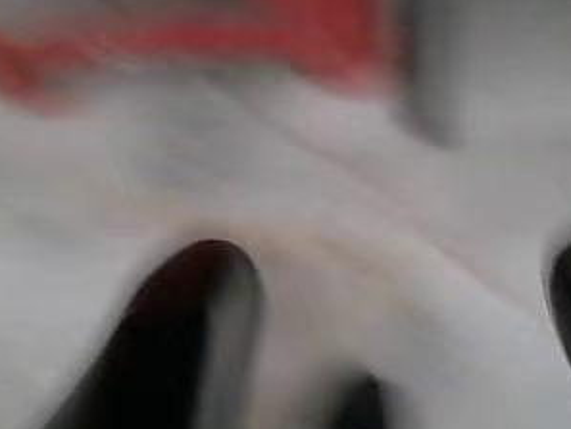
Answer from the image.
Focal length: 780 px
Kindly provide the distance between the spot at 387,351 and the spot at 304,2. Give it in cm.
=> 29.3cm
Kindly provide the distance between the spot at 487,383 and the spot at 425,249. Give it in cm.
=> 11.6cm
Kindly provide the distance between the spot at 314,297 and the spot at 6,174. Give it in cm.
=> 31.2cm
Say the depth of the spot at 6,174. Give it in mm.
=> 723mm
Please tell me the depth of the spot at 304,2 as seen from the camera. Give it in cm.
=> 47.1cm
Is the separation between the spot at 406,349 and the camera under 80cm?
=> Yes
